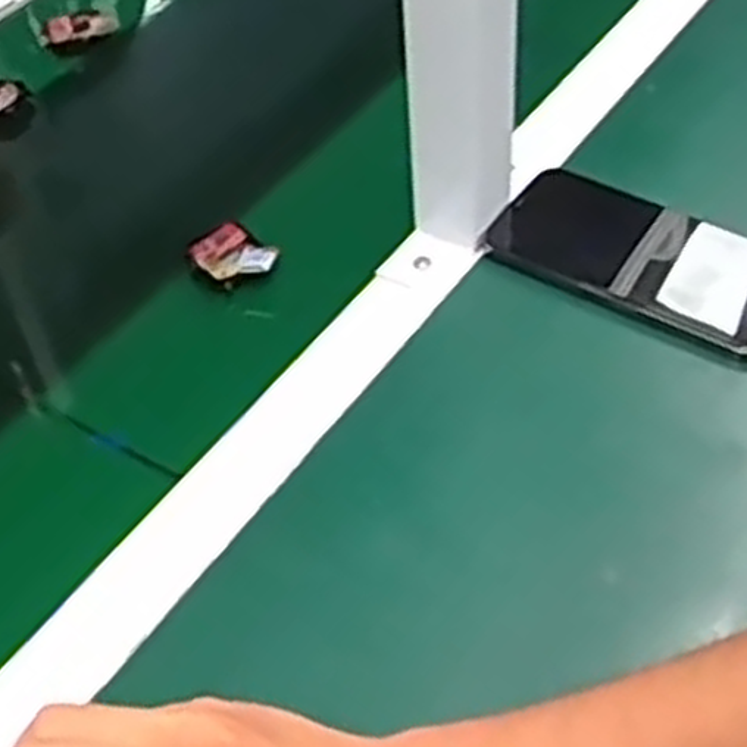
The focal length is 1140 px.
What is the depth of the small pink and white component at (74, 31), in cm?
80.7
